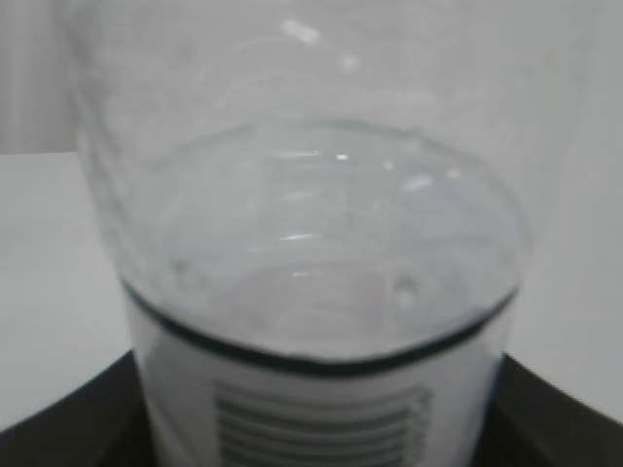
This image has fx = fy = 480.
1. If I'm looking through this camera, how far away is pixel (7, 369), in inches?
about 16.9 inches
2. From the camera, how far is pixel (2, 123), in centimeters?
about 73.4 centimeters
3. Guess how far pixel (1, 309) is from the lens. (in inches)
about 19.4 inches
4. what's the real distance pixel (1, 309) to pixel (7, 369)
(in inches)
about 3.4 inches
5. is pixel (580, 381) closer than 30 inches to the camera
yes
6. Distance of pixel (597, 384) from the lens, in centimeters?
about 39.8 centimeters
